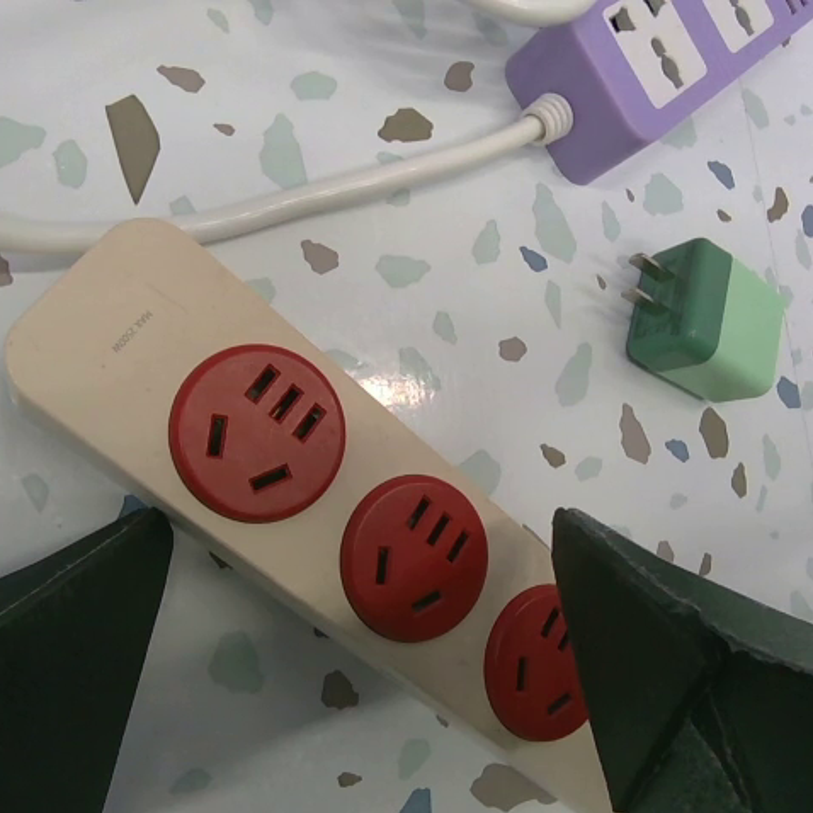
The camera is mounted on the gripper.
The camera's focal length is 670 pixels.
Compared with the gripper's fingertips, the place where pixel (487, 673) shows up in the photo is lower.
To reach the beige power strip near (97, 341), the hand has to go left.
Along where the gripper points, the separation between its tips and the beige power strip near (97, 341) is 0.012 m.
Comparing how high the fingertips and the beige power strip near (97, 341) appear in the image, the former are lower.
